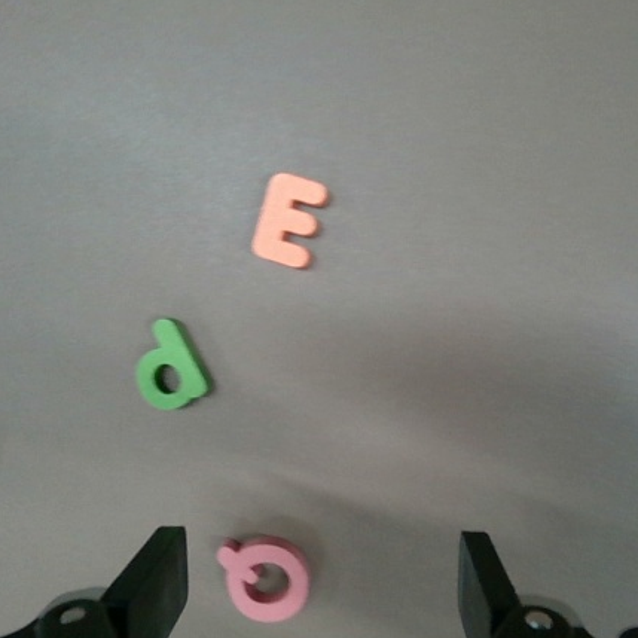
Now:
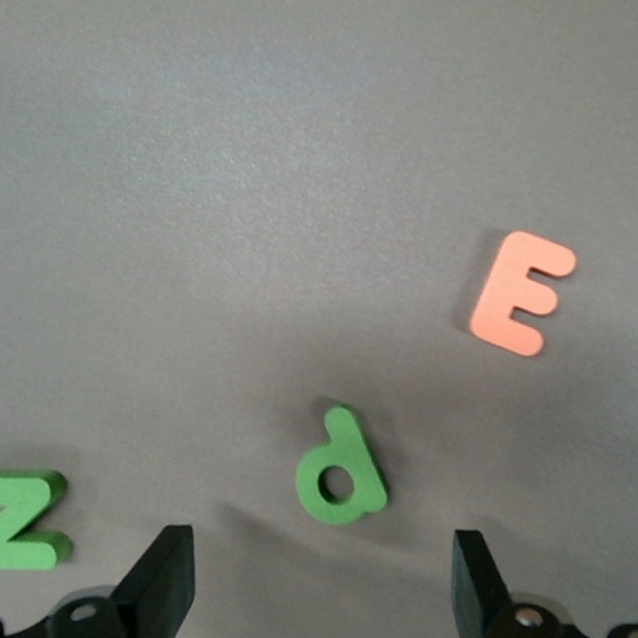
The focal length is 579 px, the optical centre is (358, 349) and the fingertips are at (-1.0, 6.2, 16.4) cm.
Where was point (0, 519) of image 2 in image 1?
out of view
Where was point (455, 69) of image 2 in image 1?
[227, 52]
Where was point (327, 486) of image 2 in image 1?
[162, 381]
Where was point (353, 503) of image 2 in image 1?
[181, 392]
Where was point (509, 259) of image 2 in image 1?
[276, 195]
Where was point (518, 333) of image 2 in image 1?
[289, 251]
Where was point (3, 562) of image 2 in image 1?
out of view
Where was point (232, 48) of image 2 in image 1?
[60, 47]
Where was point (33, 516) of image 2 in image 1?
out of view
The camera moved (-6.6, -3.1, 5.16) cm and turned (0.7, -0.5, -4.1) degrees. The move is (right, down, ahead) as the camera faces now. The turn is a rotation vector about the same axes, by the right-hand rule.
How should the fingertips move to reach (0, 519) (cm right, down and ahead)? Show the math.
In image 1: out of view, so can't triangulate
Depth ≈ 17.8 cm
Right of the camera = (x - centre x) * depth / focal length = (0 - 358) * 17.8 / 579 = -11.0 cm
Down from the camera = (y - centre y) * depth / focal length = (519 - 349) * 17.8 / 579 = 5.2 cm
Offset = (right, down, depth) - fingertips = (-11.0, 5.2, 17.8) - (-1.0, 6.2, 16.4) = (-10.0, -1.0, 1.4) cm
Is that point where the fingertips would close? no
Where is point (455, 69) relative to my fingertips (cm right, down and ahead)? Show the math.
In image 1: (227, 52)
Lens distortion: small
Corrected for the turn = (227, 52) rotated by (-0.7, 0.5, 4.1) degrees = (254, 53)
Disparity in x = 254 - 455 = -201 px
Pixels from centre = 254 - 358 = -104 px
Depth = (focal length * move right - pixels from centre * move ahead) / disparity = (579 * (-6.6) - (-104) * 5.16) / (-201) = (-3821.4 - (-536.64)) / (-201) = -3284.76 / (-201) = 16.3 cm
Right of the camera = (x - centre x) * depth / focal length = (455 - 358) * 16.3 / 579 = 2.7 cm
Down from the camera = (y - centre y) * depth / focal length = (69 - 349) * 16.3 / 579 = -7.9 cm
Offset = (right, down, depth) - fingertips = (2.7, -7.9, 16.3) - (-1.0, 6.2, 16.4) = (3.7, -14.1, -0.1) cm
Is that point where the fingertips would close? no
